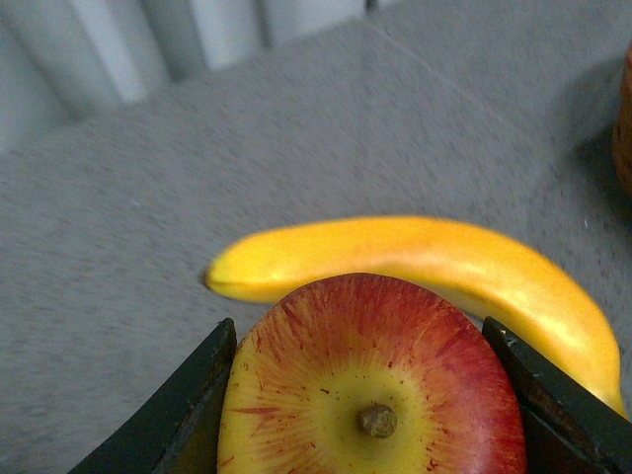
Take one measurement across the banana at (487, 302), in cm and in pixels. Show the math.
Real size: about 16.2 cm
Opposite edges: (258, 233), (615, 341)
Size in pixels = sqrt((615 - 258)^2 + (341 - 233)^2) = 373 px
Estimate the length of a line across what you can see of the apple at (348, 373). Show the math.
Real size: about 5.5 cm
Opposite edges: (231, 373), (505, 373)
Size in pixels = 505 - 231 = 274 px
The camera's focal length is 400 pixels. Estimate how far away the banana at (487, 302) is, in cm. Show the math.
Depth = focal length * real size / size in pixels = 400 * 16.2 / 373 = 17.4 cm
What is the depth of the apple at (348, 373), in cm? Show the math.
Depth = focal length * real size / size in pixels = 400 * 5.5 / 274 = 8.0 cm
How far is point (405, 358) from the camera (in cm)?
7.7
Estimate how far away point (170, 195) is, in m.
0.250
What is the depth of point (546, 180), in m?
0.247
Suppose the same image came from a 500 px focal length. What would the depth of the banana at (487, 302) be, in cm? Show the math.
Depth = focal length * real size / size in pixels = 500 * 16.2 / 373 = 21.7 cm
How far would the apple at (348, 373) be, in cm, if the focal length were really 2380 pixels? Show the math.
Depth = focal length * real size / size in pixels = 2380 * 5.5 / 274 = 47.8 cm
